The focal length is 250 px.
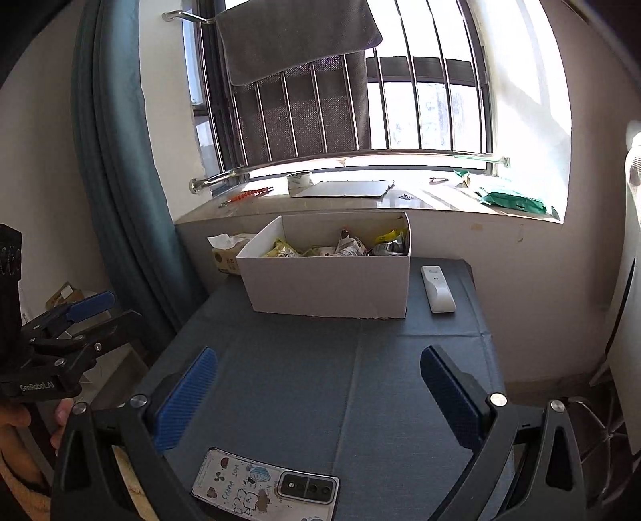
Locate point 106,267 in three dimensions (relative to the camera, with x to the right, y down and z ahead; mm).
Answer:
(-854, -36, 734)

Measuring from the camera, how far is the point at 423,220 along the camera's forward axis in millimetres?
512

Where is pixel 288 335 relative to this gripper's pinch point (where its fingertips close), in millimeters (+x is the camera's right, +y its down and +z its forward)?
(-47, 62, 273)

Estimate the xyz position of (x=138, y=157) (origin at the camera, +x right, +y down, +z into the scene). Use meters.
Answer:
(-0.508, -0.342, 0.509)

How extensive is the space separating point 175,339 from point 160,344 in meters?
0.541

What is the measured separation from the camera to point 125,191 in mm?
522

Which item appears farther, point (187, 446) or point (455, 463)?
point (187, 446)

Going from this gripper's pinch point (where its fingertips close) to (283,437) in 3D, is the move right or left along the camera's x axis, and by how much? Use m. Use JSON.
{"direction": "left", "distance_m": 0.041}

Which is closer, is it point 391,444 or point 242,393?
point 391,444

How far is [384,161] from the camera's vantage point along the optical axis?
36.27 inches

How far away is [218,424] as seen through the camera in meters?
0.268

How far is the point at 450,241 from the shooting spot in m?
0.514

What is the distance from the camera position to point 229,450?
0.234 metres

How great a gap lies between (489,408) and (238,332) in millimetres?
419

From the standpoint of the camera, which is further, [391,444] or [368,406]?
[368,406]

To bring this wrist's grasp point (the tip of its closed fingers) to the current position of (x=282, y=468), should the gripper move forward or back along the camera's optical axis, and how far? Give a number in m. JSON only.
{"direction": "forward", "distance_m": 0.079}

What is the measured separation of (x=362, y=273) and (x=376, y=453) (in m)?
0.249

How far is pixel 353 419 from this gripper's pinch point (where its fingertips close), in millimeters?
195

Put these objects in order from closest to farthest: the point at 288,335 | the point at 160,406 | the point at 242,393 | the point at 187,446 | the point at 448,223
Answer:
the point at 160,406, the point at 187,446, the point at 242,393, the point at 288,335, the point at 448,223

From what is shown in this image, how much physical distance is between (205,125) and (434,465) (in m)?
1.305

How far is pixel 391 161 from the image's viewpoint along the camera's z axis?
916 mm

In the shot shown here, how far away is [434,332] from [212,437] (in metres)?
0.360

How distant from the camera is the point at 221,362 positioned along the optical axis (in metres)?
0.365

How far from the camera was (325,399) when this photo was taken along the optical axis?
11.51 inches

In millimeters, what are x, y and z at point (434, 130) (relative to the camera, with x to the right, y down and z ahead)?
(444, -547, 728)

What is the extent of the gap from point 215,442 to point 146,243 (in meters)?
0.622

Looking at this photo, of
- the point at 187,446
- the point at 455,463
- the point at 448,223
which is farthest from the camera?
the point at 448,223
